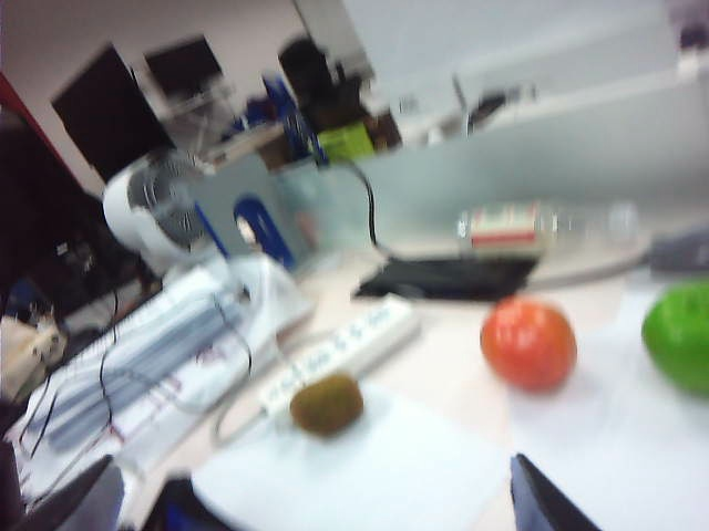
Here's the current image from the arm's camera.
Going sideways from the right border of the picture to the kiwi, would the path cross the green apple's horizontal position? Yes.
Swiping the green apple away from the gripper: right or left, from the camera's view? Right.
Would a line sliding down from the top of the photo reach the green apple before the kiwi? Yes.
